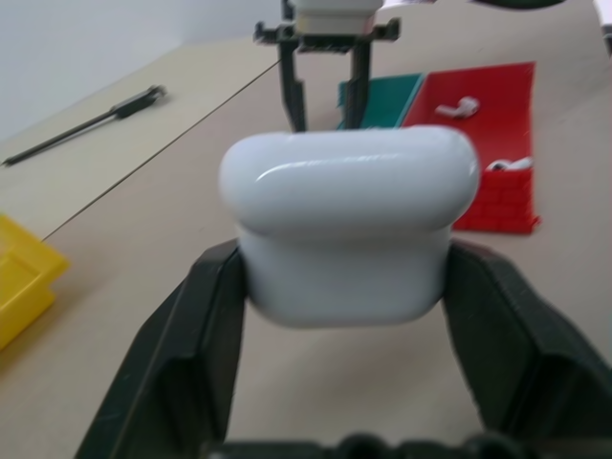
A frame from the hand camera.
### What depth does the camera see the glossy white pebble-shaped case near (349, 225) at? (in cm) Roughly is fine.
7 centimeters

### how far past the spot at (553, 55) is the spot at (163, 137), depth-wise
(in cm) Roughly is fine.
7 centimeters

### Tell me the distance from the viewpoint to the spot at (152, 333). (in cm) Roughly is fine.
7 centimeters

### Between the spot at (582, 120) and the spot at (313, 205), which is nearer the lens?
The spot at (313, 205)

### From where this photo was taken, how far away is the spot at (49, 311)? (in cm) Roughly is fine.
22 centimeters

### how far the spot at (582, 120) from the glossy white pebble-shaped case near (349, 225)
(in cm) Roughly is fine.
25 centimeters

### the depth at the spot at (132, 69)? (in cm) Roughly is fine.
76 centimeters

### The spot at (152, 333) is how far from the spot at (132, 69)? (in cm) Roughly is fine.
84 centimeters

